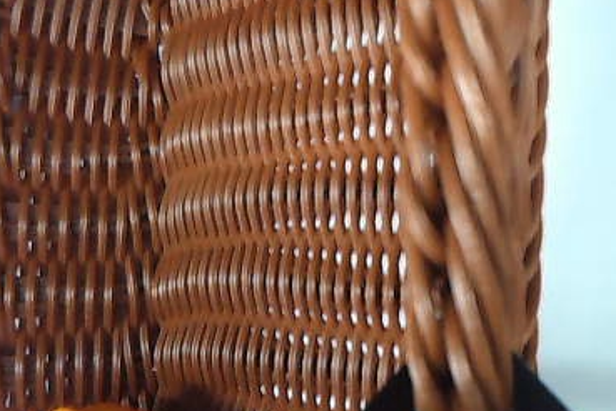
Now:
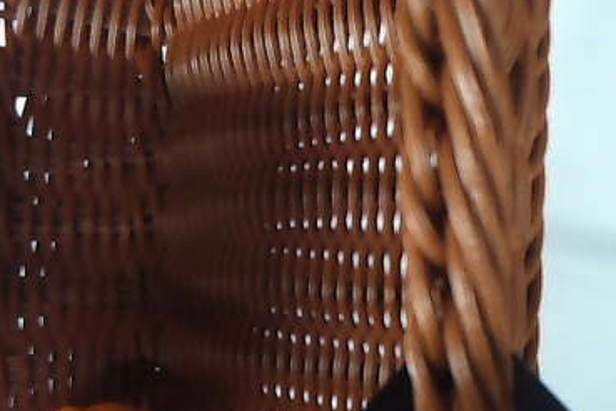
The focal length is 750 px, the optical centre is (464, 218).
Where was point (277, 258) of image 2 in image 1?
moved
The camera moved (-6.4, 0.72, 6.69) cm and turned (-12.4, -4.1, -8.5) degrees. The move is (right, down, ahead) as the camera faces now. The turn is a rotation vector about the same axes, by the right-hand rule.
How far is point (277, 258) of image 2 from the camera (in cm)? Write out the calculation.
Match in image 1: it moved, so can't triangulate
Depth ≈ 22.9 cm
